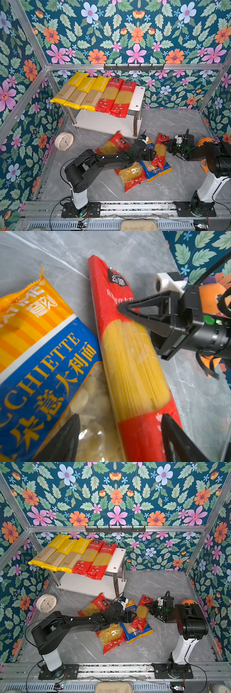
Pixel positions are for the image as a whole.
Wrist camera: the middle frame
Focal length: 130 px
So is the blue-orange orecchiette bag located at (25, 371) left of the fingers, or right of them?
Left.

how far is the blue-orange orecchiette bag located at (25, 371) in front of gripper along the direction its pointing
1.6cm.

